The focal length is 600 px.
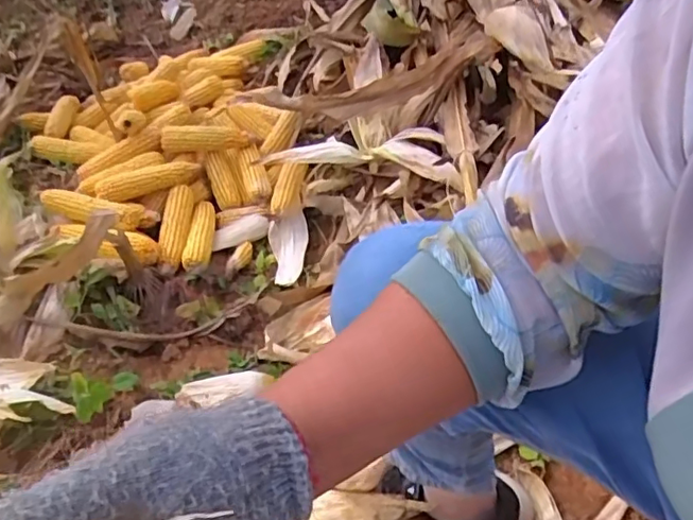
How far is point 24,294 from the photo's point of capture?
3.152 ft

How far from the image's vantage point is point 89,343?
0.959 meters

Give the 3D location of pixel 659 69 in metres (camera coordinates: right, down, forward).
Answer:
(0.121, -0.073, 0.232)

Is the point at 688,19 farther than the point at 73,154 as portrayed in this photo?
No

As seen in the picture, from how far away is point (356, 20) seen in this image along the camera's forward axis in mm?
1512

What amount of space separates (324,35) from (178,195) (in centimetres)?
58.5

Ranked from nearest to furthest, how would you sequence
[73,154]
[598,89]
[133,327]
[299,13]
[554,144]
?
[598,89] → [554,144] → [133,327] → [73,154] → [299,13]

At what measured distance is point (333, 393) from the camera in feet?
1.007

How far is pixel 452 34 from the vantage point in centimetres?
132.0

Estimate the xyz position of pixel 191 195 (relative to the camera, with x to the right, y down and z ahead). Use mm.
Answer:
(-319, -132, 1229)

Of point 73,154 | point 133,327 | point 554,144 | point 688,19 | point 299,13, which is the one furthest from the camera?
point 299,13

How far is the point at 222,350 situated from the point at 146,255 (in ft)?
0.772

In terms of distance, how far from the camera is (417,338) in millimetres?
323

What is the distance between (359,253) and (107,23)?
5.989ft

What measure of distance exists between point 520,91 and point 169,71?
0.870 m

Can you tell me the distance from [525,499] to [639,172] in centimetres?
61.1

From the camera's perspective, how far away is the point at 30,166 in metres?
1.306

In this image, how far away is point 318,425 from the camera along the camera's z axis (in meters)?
0.301

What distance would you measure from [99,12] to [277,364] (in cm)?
155.0

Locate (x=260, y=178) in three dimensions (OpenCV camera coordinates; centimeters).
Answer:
(-17.9, -16.9, 124.5)

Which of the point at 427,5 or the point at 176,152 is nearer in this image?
the point at 176,152

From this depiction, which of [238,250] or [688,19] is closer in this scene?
[688,19]

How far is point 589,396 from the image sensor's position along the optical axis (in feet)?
1.393
